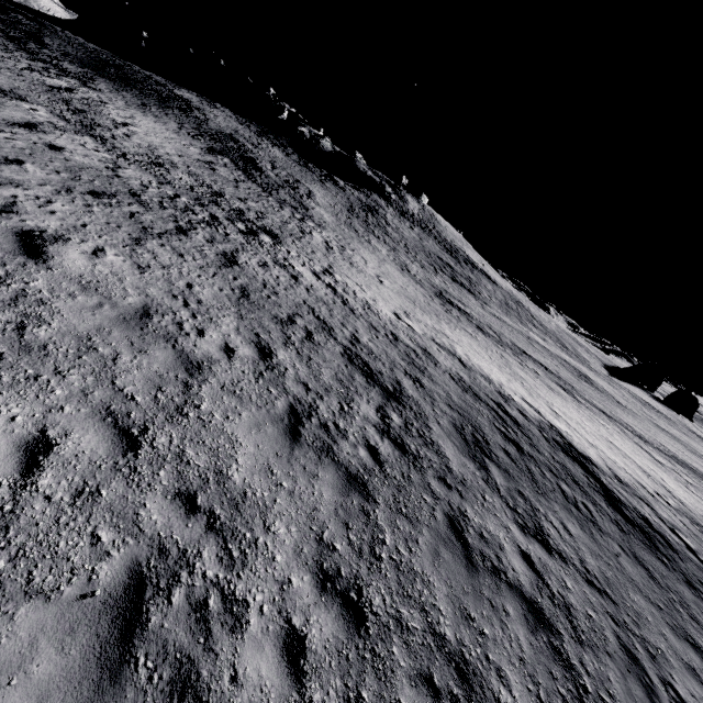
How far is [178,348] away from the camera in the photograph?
7.42 meters

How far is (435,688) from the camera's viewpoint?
15.6ft

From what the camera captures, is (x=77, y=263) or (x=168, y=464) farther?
(x=77, y=263)

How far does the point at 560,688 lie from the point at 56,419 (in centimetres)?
884

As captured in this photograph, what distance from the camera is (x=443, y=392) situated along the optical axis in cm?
1296

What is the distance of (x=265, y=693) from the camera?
3.84 metres

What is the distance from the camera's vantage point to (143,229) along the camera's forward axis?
11.5 metres

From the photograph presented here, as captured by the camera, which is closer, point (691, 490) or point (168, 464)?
point (168, 464)

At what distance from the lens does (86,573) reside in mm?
3830

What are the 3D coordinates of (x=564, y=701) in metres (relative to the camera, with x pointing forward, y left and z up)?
(5.56, -3.36, -5.53)

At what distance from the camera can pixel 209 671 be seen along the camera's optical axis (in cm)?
374

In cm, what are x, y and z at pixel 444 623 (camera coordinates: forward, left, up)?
(556, -147, -430)

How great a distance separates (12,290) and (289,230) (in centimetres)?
1974

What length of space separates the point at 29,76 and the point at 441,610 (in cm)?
3662

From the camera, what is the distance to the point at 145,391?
612 cm

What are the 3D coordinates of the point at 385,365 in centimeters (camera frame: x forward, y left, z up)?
(1234, -118, -48)

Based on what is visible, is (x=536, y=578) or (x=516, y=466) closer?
(x=536, y=578)

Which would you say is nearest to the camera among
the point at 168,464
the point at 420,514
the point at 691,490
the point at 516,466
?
the point at 168,464

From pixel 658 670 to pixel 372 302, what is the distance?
636 inches

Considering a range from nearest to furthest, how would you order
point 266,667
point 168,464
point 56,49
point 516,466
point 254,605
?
point 266,667 → point 254,605 → point 168,464 → point 516,466 → point 56,49

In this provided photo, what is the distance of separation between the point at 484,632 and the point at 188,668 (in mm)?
4647

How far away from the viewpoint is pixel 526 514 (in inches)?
362

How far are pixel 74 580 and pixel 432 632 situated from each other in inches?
191
